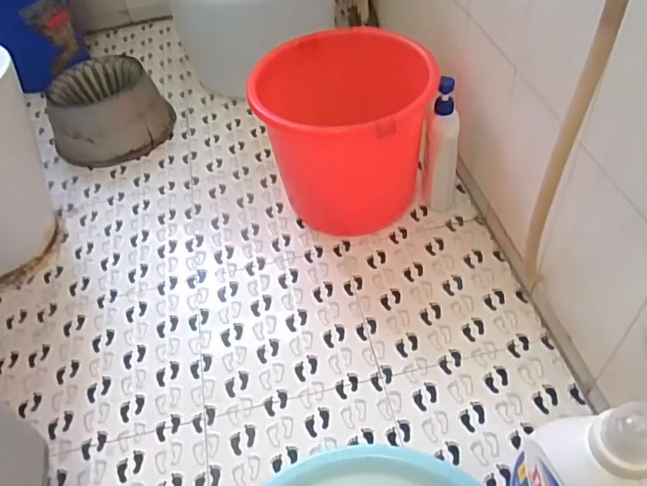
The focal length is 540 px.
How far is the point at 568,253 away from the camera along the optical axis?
2.638 ft

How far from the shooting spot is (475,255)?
1037 millimetres

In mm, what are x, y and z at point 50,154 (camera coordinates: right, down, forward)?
(-700, -227, 1384)

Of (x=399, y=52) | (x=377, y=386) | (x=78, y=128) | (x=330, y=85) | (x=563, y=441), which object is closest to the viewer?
(x=563, y=441)

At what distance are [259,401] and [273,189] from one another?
50.1cm

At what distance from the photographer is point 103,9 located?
1.725m

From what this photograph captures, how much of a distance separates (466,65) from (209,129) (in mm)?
670

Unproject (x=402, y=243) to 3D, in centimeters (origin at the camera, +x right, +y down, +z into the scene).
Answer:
(15.6, 0.1, 107.4)

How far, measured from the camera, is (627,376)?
716 mm

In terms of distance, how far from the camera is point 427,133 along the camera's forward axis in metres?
1.026

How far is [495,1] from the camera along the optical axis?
843 mm

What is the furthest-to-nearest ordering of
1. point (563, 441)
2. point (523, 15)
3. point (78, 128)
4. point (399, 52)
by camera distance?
point (78, 128) → point (399, 52) → point (523, 15) → point (563, 441)

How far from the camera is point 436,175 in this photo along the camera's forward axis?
106.1cm

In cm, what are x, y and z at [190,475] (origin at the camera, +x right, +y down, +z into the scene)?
(-20.5, 35.8, 83.3)

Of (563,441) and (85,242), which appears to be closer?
(563,441)

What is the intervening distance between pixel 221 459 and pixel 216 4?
3.792 ft

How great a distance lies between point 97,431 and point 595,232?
0.827m

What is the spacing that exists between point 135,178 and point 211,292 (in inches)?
16.49

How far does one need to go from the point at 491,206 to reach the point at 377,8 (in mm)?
753

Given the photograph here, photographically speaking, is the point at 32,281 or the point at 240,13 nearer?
the point at 32,281

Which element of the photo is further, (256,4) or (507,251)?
(256,4)

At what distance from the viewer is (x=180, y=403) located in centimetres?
91.0

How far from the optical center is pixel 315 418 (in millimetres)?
862
